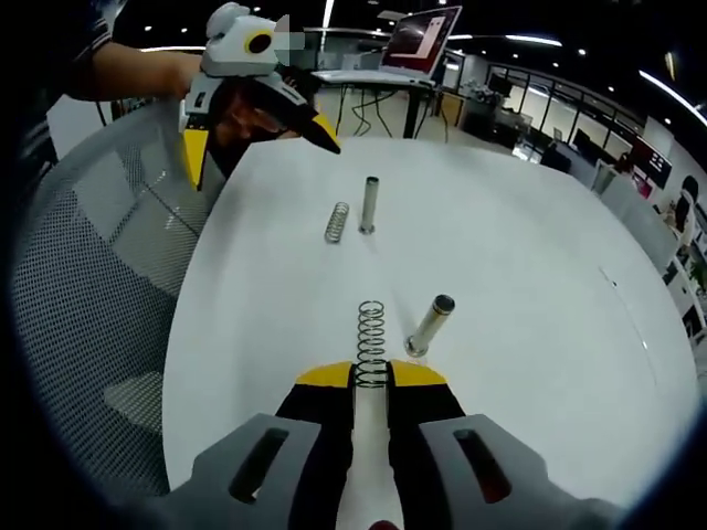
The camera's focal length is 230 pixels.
Query: Please tell me the depth of the gripped spring near (372, 326) as seen from the camera.
A: 4.6 cm
B: 16.6 cm
C: 8.7 cm
D: 2.4 cm
Result: B
Query: Looking at this photo, what's the depth of the spot at pixel (429, 205)?
A: 45.0 cm
B: 29.1 cm
C: 69.4 cm
D: 18.9 cm
Result: B
Query: For this image, determine the depth of the spot at pixel (336, 382).
A: 8.8 cm
B: 2.2 cm
C: 4.4 cm
D: 17.5 cm
Result: A
Query: Need the farther of the spot at pixel (455, 130) and the spot at pixel (361, 177) from the camera.
A: the spot at pixel (361, 177)
B: the spot at pixel (455, 130)
Result: B
Query: I'm wondering how far the gripped spring near (372, 326) is from the spot at pixel (336, 382).
A: 17.0 cm
B: 8.0 cm
C: 35.9 cm
D: 76.0 cm
Result: B
Query: Is the distance from the camera to the spot at pixel (378, 327) greater than the distance to the spot at pixel (445, 254)?
A: No
B: Yes
Result: A
Query: Find the distance between the spot at pixel (378, 327) and the spot at pixel (445, 254).
A: 11.0 cm
B: 37.5 cm
C: 69.1 cm
D: 20.3 cm
Result: A
Query: Along the viewing direction, how far away is the spot at pixel (196, 155)?
A: 20.6 cm
B: 11.9 cm
Result: B
